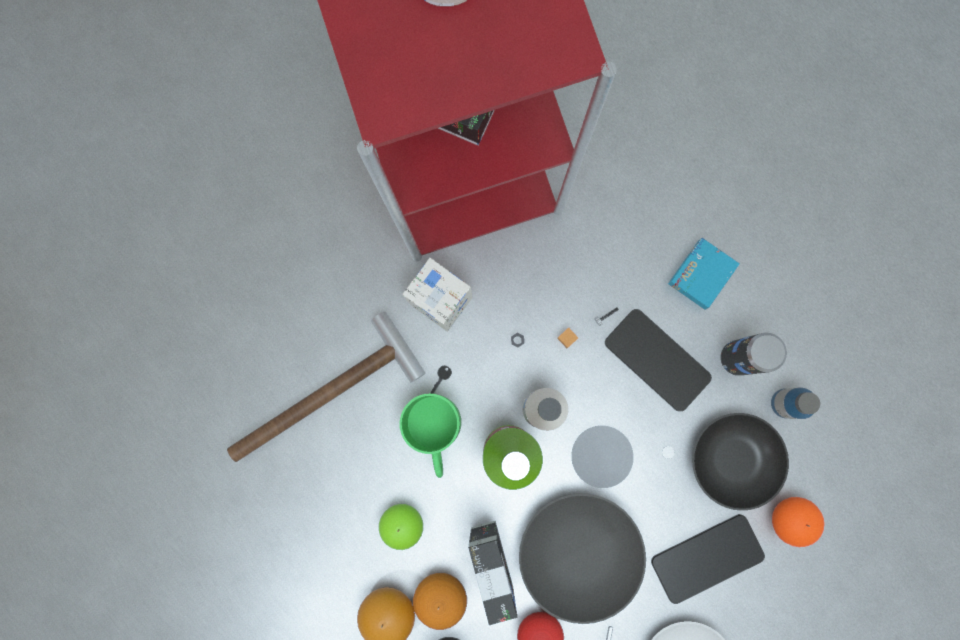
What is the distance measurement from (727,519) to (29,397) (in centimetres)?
105.0

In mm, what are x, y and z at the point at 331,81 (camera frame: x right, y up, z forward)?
(-231, 371, 1271)

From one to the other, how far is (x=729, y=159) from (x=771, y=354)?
33.5 cm

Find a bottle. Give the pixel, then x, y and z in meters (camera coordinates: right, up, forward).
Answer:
(545,409), at (0.084, -0.115, 1.047)

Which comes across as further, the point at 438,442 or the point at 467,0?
the point at 438,442

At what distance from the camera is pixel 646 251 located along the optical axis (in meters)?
1.238

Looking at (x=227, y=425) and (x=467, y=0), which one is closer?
(x=467, y=0)

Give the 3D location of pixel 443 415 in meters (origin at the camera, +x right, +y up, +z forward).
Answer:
(-0.054, -0.141, 1.212)

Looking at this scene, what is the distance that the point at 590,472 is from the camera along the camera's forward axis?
120.1cm

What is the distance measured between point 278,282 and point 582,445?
517 millimetres

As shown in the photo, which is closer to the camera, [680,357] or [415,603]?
[415,603]

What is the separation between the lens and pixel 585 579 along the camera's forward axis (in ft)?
3.887

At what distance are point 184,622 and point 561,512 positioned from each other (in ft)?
1.871

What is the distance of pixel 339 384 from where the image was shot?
1.196 meters

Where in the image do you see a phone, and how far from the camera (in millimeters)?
[707,559], 1182 millimeters

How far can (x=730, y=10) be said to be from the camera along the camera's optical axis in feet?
4.188

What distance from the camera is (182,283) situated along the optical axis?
1240 millimetres

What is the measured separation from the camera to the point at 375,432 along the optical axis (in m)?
1.214

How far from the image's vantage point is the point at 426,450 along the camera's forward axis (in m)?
1.146
